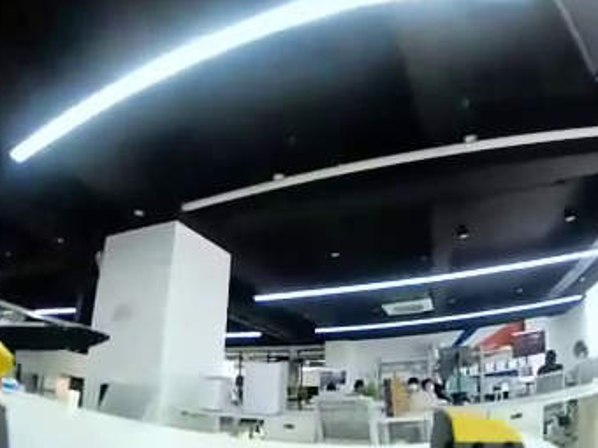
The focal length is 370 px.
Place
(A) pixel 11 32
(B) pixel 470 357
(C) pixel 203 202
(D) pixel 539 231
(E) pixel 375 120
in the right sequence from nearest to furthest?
(A) pixel 11 32, (E) pixel 375 120, (C) pixel 203 202, (D) pixel 539 231, (B) pixel 470 357

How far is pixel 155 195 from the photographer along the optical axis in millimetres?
3613

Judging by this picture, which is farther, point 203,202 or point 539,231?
point 539,231

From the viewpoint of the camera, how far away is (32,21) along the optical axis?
5.793 ft

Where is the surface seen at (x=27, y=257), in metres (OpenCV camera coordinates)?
(-4.011, 0.440, 4.429)

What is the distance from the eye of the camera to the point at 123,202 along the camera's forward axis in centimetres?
365.1

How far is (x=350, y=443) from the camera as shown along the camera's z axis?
206.1cm

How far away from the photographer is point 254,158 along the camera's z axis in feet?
10.835

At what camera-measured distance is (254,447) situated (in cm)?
98.8

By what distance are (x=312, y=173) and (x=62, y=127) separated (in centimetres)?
210.8

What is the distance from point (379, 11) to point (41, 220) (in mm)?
4227

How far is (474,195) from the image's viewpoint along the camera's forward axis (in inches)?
145.65

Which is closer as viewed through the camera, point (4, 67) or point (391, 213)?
point (4, 67)

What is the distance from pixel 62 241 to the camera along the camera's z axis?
4.147m

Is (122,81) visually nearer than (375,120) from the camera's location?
Yes

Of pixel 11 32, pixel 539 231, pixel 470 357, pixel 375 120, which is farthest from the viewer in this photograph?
pixel 470 357

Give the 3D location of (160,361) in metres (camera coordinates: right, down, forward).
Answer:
(-1.192, 1.219, 2.951)

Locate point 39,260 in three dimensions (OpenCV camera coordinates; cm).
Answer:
(-382.7, 50.0, 451.9)

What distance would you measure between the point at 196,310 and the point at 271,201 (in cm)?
136.1

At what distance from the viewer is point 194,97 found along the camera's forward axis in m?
2.640

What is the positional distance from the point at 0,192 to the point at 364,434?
14.177ft

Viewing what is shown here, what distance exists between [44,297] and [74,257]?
1174 mm

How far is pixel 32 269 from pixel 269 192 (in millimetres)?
4148
